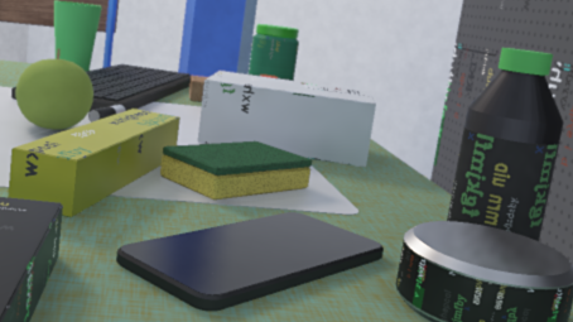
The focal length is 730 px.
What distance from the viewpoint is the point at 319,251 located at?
422 mm

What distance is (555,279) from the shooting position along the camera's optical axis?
0.359 meters

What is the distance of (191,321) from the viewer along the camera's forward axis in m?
0.328

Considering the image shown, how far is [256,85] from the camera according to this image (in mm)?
703

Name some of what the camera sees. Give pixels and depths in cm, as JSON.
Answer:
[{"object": "jar", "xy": [274, 52], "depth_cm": 109.8}, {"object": "phone", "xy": [246, 259], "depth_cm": 39.2}, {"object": "box", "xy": [288, 116], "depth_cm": 69.5}, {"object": "bottle", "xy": [509, 148], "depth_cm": 45.9}]

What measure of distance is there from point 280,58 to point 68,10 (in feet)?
1.053

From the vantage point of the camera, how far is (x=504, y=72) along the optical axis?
1.550 feet

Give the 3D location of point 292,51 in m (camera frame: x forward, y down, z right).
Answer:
(1.109, -0.168, 0.008)

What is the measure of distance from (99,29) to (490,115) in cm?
208.1

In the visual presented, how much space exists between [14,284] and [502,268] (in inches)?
8.74

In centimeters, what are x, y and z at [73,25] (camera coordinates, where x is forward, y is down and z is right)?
(99.9, -19.1, -30.0)

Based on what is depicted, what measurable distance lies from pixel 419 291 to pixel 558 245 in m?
0.602

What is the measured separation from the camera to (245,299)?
0.355 meters

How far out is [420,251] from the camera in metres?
0.373

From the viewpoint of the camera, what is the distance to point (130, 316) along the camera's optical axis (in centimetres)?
32.3
